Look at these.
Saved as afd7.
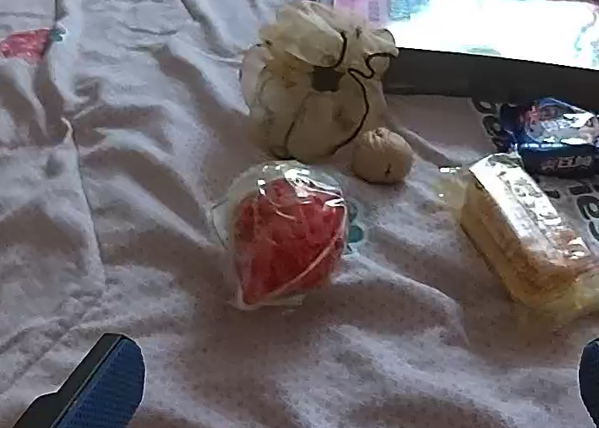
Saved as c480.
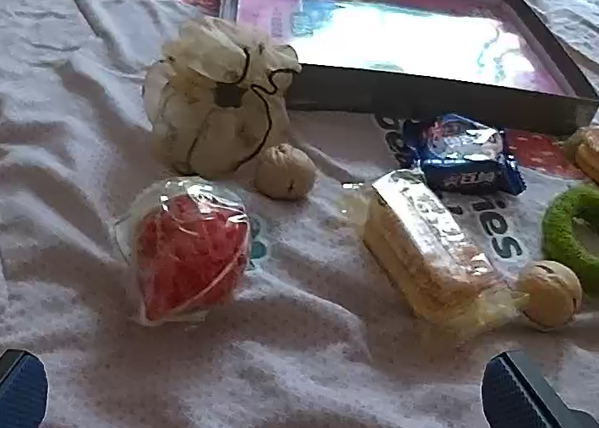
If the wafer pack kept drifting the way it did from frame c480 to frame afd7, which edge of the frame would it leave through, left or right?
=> right
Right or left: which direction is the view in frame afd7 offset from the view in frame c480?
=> left
